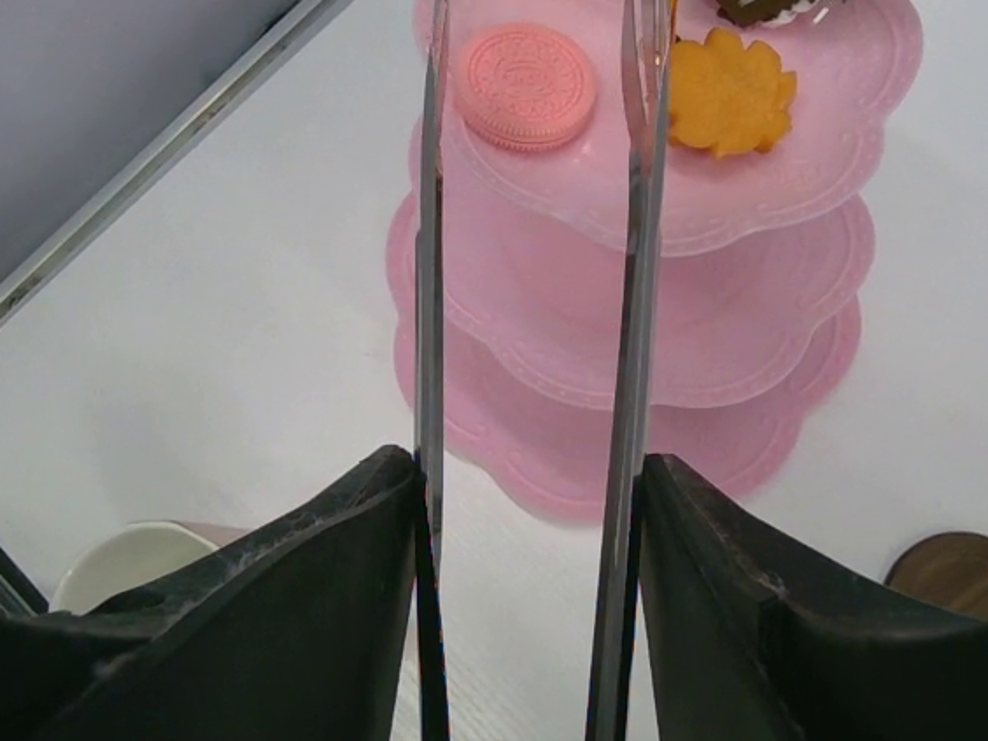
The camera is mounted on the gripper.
Query: Please work out how wide the yellow pastry at (733, 91) is.
Result: 3.6 centimeters.
Query: How far is the yellow pastry at (733, 91) from where the picture was taken?
Result: 22.2 centimeters.
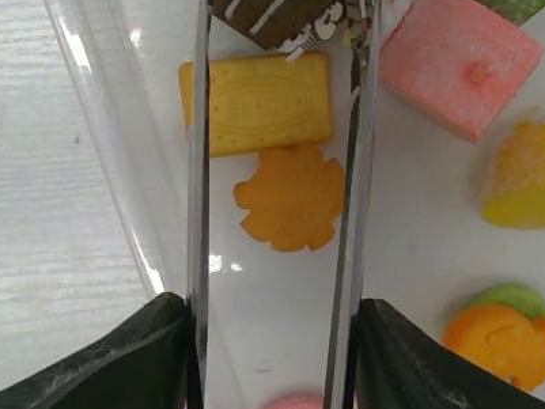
Query: Please work out how wide the yellow block at (271, 105) is.
Result: 4.5 centimeters.
Query: How far is the yellow block at (271, 105) from where the picture was taken?
Result: 22.0 centimeters.
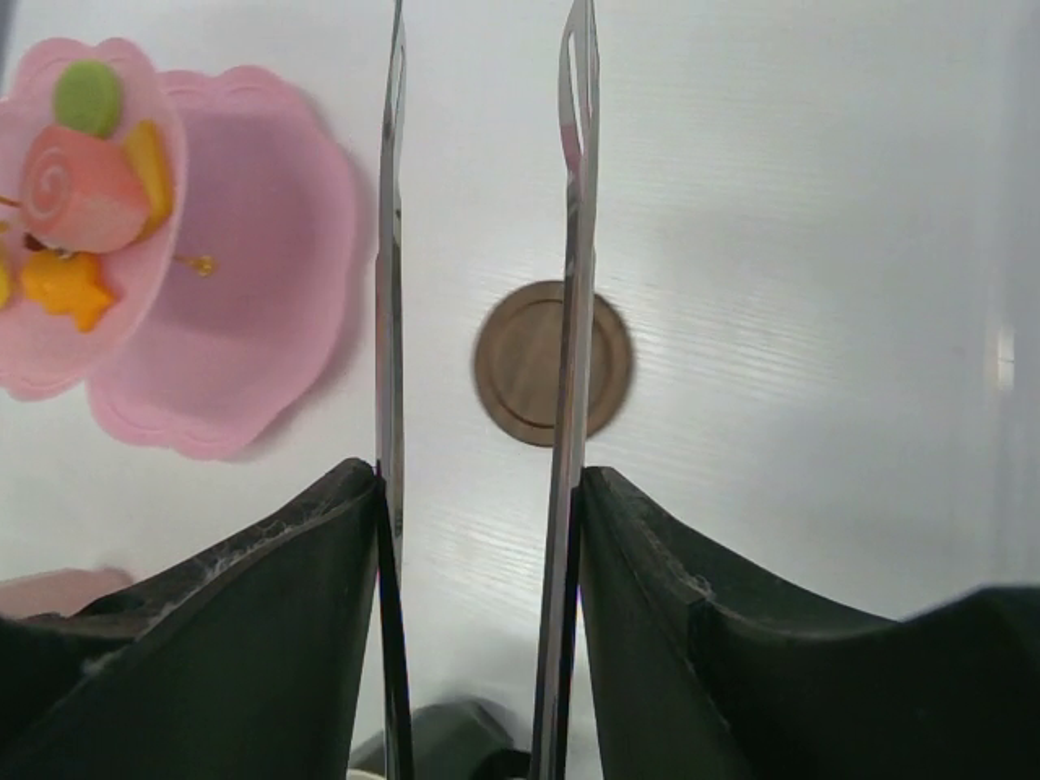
Query: Please work out how wide the pink pastry at (85, 202) is.
Result: 6.3 centimeters.
Query: How far is the pink pastry at (85, 202) from where the picture was taken?
Result: 31.9 centimeters.
